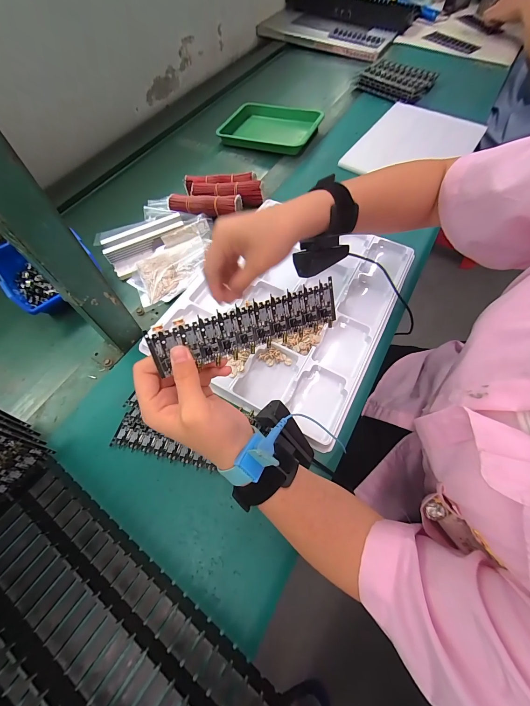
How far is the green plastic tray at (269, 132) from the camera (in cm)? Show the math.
Edge pixels: (223, 123), (313, 134)
Physical span ~ 21.7 cm
Span in the image = sqrt((313 - 223)**2 + (134 - 123)**2) = 91 px
Focal length ~ 280 px
Distance from the camera = focal length * physical span / span in the image = 280 * 21.7 / 91 = 66.8 cm
